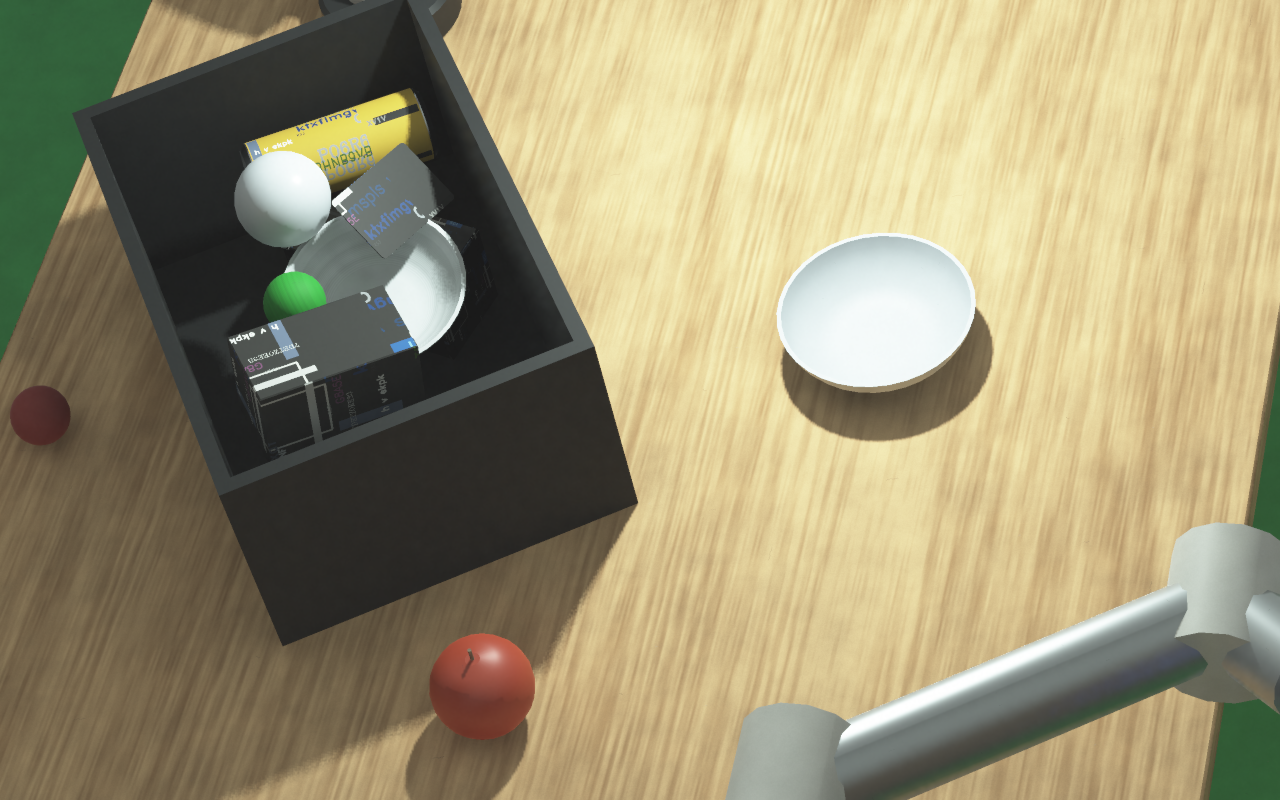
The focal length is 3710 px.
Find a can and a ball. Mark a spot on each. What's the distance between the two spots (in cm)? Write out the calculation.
Can: at (355, 137), depth ~ 261.7 cm
Ball: at (40, 415), depth ~ 262.1 cm
Offset across the image ~ 29.7 cm
Depth offset = 262.1 - 261.7 = 0.4 cm
Straight-line distance = sqrt(offset across the image**2 + depth offset**2) = sqrt(29.7**2 + 0.4**2) = 29.7 cm
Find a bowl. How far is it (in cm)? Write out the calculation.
Pixel: (876, 312)
Edges: (777, 313), (973, 313)
Size in the image = 973 - 777 = 196 px
True size ~ 13.5 cm
Distance = focal length * true size / size in the image = 3710 * 13.5 / 196 = 255.5 cm
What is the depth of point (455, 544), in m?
2.492
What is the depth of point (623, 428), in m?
2.572
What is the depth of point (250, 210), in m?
2.535
